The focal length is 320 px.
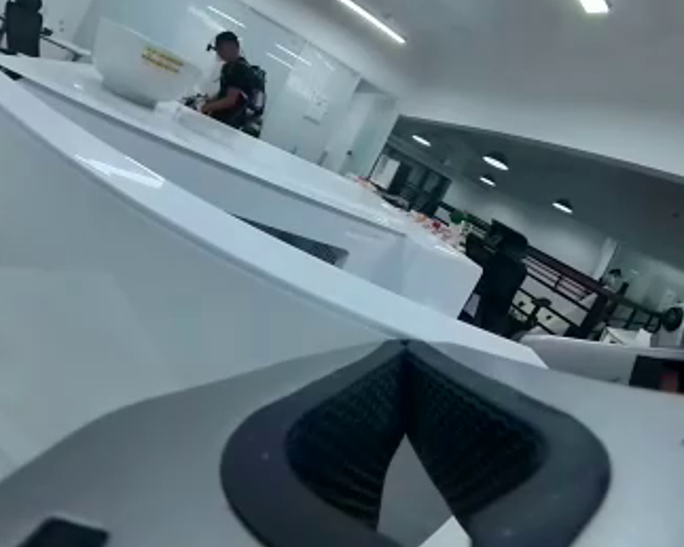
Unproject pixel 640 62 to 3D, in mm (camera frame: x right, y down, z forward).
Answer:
(2952, -1947, 1841)

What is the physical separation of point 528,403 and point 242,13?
5.57 meters

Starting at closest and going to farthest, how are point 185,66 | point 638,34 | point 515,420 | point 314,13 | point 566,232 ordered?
point 515,420 → point 185,66 → point 638,34 → point 314,13 → point 566,232

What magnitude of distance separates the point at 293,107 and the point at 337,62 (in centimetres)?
107.2

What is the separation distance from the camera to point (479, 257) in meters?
1.99

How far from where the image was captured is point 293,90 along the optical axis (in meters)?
4.54

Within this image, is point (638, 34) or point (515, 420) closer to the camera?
point (515, 420)

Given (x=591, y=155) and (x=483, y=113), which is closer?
(x=591, y=155)

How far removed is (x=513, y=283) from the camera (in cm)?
184.4

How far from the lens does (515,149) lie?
183.40 inches

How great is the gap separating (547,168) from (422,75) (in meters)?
2.78

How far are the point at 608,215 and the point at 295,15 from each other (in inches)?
249.93

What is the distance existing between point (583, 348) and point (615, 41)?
410.0cm

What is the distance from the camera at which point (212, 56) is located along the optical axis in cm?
398.5

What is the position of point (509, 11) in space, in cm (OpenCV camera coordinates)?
(209.3, -331.0, 282.1)

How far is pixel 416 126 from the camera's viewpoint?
4.80 metres

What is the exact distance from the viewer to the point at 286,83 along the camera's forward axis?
447.2 centimetres

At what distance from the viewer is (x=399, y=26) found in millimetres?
4313

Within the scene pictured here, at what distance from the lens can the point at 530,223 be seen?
5.12 meters

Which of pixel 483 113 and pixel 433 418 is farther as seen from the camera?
pixel 483 113

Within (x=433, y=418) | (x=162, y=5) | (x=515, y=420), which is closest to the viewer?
(x=515, y=420)

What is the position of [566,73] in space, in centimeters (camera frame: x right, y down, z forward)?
(252.2, -217.5, 255.4)

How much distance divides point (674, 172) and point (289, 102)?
5.13 meters
